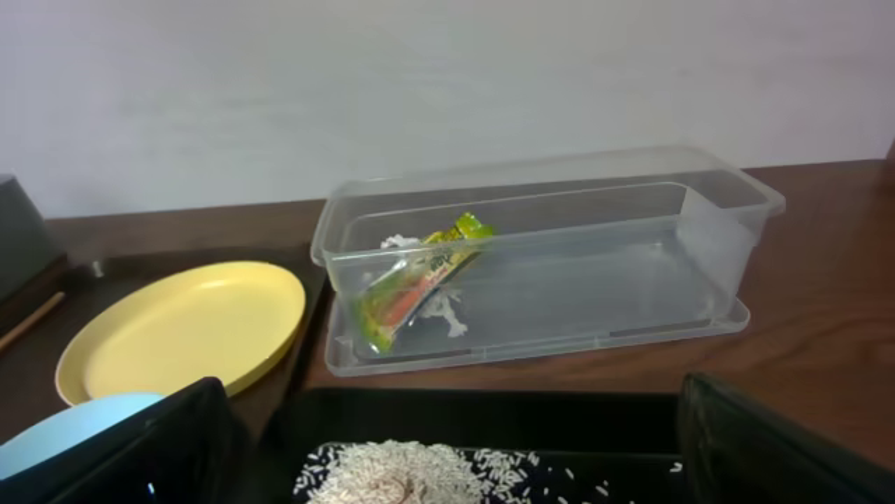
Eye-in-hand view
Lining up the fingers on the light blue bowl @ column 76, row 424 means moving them 0.213 m left and 0.128 m down.
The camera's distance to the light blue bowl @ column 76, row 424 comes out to 0.260 m.
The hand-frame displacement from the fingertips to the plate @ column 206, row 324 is 0.211 m left, 0.153 m down and 0.261 m forward.
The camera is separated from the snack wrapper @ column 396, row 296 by 0.336 m.
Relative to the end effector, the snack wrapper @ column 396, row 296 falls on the left.
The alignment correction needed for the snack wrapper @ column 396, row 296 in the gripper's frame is 0.036 m left and 0.099 m down.
